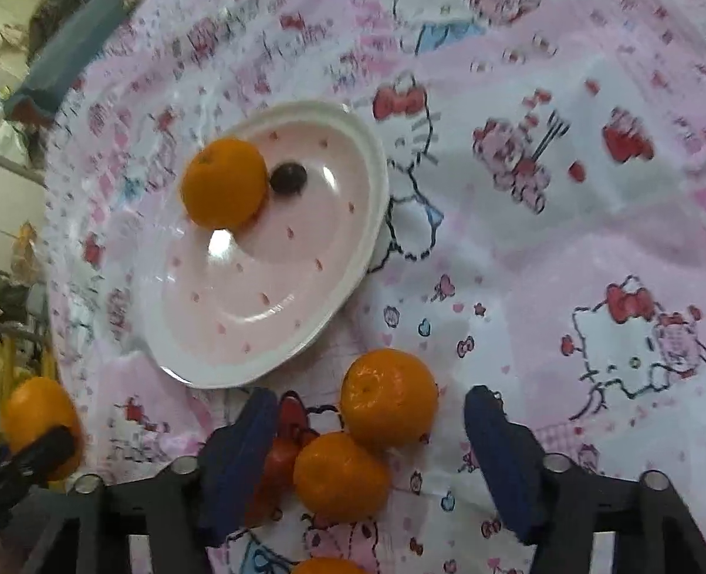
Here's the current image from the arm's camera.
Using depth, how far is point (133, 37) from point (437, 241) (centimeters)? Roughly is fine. They're about 59 cm apart.
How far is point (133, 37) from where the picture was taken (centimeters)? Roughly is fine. Somewhere near 40 cm.
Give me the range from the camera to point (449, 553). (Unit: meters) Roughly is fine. It's 0.12 m away.
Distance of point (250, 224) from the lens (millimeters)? 243 mm.
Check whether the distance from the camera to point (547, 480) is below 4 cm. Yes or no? No
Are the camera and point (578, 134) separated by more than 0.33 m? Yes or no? No
